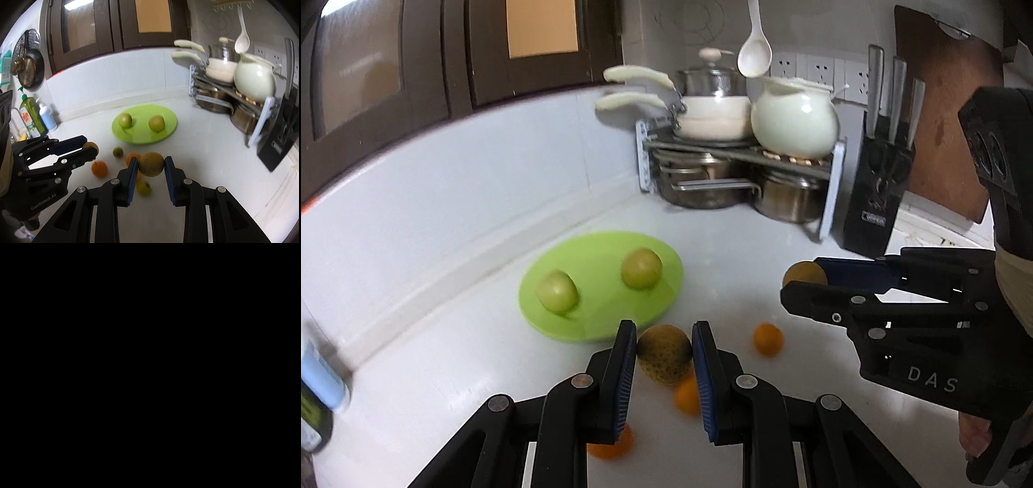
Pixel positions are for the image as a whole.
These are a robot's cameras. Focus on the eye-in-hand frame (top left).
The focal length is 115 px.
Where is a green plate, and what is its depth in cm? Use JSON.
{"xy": [168, 116], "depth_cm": 40.8}
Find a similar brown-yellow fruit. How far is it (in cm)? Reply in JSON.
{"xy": [151, 164], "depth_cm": 11.1}
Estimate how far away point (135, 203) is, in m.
0.193
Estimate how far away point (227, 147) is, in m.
0.282
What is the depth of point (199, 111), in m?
0.444
